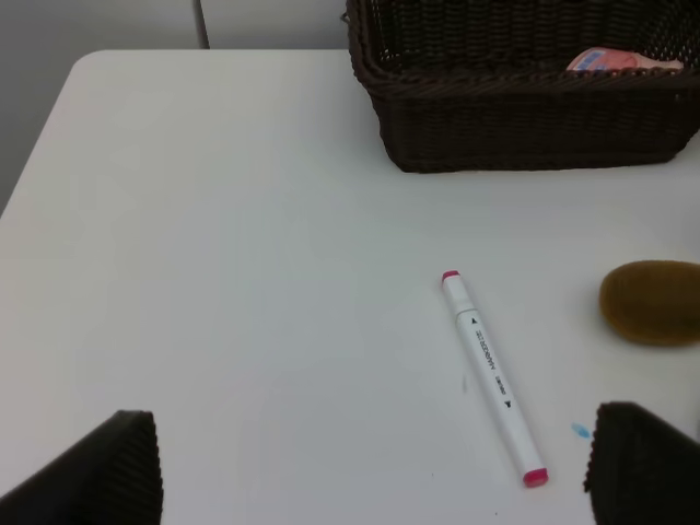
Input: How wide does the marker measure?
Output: Close to 0.016m.
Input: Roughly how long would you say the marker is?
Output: close to 0.155m
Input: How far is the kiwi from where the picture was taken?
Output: About 0.428m from the camera.
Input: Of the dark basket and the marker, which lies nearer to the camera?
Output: The nearer one is the marker.
